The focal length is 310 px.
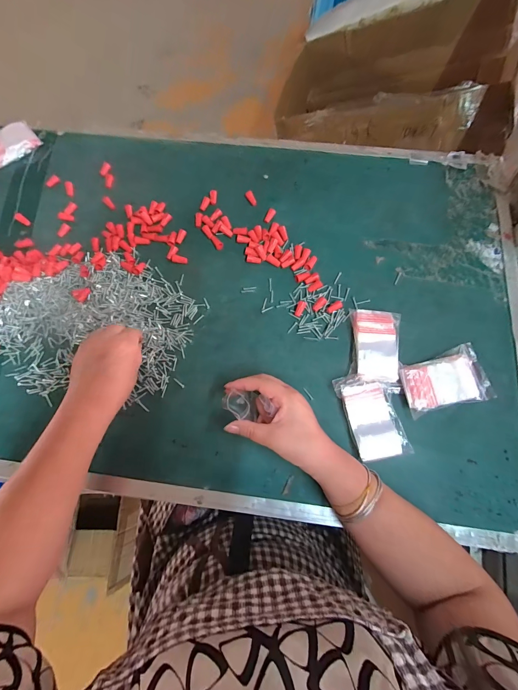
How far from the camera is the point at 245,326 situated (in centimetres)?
44.5

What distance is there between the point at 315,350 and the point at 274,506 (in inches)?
8.29

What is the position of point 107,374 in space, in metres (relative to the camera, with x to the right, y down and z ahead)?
(-0.171, 0.034, 0.346)

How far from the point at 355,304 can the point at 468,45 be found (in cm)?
110.5

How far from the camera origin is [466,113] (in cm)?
77.3

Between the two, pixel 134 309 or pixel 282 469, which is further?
pixel 134 309

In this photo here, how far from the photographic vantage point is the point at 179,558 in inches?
16.08

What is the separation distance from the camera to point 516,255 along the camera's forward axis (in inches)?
18.62

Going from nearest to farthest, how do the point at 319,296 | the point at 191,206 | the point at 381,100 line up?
the point at 319,296 < the point at 191,206 < the point at 381,100

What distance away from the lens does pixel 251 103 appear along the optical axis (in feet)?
5.053

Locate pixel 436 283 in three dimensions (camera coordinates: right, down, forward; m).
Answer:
(0.267, -0.093, 0.459)

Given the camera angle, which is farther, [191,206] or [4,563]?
[191,206]

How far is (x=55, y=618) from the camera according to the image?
936mm

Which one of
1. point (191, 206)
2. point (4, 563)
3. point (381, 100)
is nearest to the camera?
point (4, 563)

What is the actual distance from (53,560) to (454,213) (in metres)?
0.693

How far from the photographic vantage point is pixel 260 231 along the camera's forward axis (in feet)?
1.585

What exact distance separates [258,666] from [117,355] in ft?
0.988

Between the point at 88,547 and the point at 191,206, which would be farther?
the point at 88,547

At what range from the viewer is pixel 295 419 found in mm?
335

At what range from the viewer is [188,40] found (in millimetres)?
1867

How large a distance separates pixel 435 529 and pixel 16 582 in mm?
402

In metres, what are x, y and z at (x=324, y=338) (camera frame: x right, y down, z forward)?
(0.094, -0.010, 0.437)

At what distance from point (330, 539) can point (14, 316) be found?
58.0 centimetres
